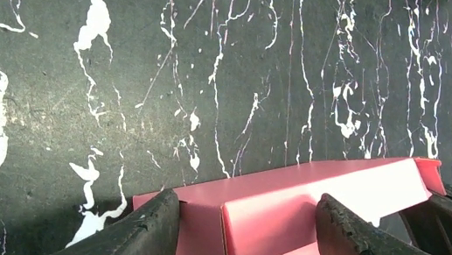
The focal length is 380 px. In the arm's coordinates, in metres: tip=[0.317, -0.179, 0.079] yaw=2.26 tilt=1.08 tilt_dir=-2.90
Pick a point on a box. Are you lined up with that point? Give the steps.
Box: pixel (308, 210)
Where the gripper would land if it went straight down: (246, 197)
Error right in the image: about 0.017 m
Error up in the image: about -0.005 m
Image right, in the arm's axes = (cos(yaw), sin(yaw)) = (cos(2.26), sin(2.26)) = (-0.636, 0.772)
Image up, in the arm's axes = (-sin(yaw), cos(yaw)) = (-0.772, -0.636)
Move = error right * image right + error up * image up = 0.017 * (-0.636, 0.772) + (-0.005) * (-0.772, -0.636) = (-0.007, 0.016) m
Goal = tip + move = (0.317, -0.179) + (-0.007, 0.016) = (0.310, -0.163) m
Length of the move = sqrt((-0.007)^2 + 0.016^2) = 0.017 m
Lined up (within 0.02 m)? 0.017 < 0.02, so yes
